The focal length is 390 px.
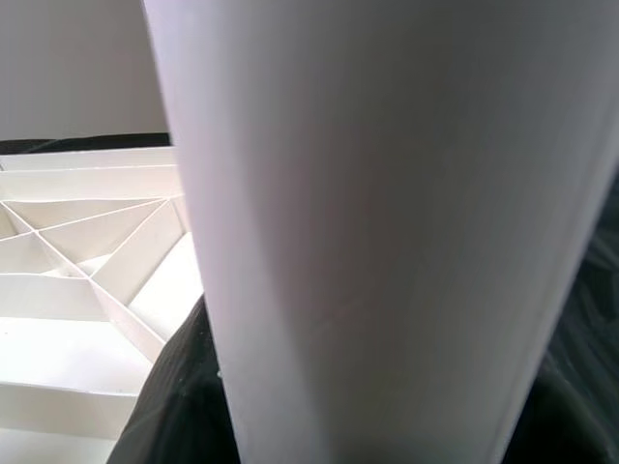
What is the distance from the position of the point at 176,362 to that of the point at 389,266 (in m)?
0.039

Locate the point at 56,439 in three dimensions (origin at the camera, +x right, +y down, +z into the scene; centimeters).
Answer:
(-14.7, 12.2, 22.4)

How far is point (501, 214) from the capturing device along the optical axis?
0.157 ft

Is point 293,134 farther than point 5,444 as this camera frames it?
No

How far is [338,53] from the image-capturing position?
41 millimetres

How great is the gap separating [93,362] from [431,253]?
0.284 metres

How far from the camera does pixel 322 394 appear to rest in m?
0.060

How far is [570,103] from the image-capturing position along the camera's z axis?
0.044 metres

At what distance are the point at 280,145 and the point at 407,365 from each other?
36mm

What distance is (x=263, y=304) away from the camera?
0.057 metres

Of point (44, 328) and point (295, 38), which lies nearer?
point (295, 38)

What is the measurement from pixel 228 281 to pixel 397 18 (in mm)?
41

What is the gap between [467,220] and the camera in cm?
4.8

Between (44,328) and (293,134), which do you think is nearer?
(293,134)

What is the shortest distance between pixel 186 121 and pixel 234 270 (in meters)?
0.022

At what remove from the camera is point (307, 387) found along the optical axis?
2.37 inches

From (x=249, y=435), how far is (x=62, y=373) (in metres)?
0.255

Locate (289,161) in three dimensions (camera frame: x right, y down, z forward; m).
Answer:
(-0.003, -0.008, 0.047)

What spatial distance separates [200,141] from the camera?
2.06 inches

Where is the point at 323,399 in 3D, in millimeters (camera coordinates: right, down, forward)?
(2, 27, 61)

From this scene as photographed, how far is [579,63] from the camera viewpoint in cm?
4.2
